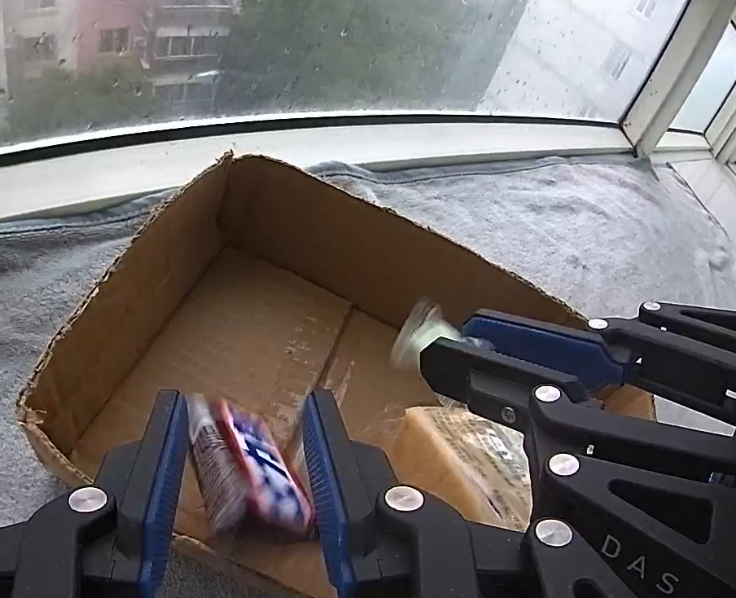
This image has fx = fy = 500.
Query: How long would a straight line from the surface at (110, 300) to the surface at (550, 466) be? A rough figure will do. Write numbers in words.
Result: Fifteen centimetres.
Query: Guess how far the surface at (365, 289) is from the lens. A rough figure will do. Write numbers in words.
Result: Twenty-seven centimetres.
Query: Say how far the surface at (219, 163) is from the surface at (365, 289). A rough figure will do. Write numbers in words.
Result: Ten centimetres.
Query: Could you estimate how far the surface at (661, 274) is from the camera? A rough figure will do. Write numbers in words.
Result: Forty-seven centimetres.
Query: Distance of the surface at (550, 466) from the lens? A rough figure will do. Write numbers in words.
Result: Ten centimetres.
